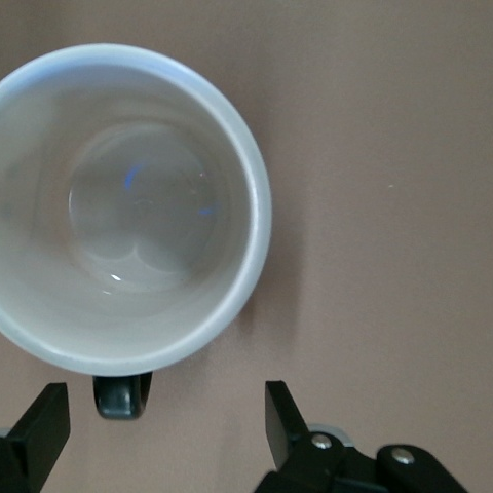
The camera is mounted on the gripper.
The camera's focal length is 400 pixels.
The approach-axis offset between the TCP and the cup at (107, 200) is 4.5cm.
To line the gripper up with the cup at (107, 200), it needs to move 3.2cm to the left.
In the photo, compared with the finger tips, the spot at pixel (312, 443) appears lower.
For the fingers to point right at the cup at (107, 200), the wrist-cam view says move up.
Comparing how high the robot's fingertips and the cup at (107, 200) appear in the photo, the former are lower.
